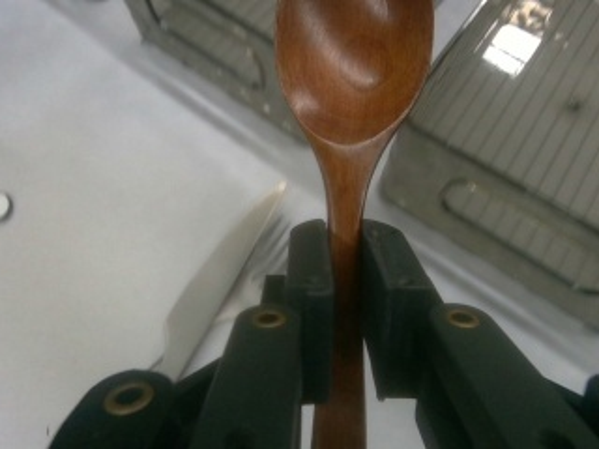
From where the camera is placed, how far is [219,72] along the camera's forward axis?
0.242m

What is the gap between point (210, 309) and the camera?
21.0cm

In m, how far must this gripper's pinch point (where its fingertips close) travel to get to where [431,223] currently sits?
0.132

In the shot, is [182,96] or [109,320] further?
[182,96]

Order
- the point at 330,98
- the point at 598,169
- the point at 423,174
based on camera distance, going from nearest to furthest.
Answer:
1. the point at 330,98
2. the point at 423,174
3. the point at 598,169

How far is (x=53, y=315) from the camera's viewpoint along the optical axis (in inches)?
8.58

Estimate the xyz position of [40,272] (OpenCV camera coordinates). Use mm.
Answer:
(-144, 26, 226)

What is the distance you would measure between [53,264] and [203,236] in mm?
84

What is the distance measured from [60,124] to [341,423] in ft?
0.839

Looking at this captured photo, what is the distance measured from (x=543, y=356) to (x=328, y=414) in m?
0.175

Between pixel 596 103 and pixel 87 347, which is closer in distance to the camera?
pixel 87 347

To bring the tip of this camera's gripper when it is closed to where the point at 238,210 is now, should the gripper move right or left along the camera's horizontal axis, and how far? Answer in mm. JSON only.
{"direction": "left", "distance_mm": 46}

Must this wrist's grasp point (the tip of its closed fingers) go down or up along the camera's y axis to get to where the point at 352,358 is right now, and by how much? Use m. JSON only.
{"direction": "down", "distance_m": 0.021}

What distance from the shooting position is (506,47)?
0.275m

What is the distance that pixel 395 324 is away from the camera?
0.235ft

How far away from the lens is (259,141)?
0.253m

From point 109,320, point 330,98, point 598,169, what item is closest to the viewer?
point 330,98

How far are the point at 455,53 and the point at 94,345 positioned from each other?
28.5 cm

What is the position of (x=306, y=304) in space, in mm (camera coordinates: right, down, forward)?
(1, 14, 71)

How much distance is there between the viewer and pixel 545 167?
0.803 ft

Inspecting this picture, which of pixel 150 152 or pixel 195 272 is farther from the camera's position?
pixel 150 152

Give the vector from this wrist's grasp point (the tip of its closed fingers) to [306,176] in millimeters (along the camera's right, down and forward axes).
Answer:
(-7, -37, 133)

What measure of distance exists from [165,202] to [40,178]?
0.258 ft

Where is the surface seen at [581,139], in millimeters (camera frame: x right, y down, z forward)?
(177, -54, 252)

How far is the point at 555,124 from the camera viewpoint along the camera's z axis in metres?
0.255

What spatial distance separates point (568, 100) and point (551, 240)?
5.60 inches

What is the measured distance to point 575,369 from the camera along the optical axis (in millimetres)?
208
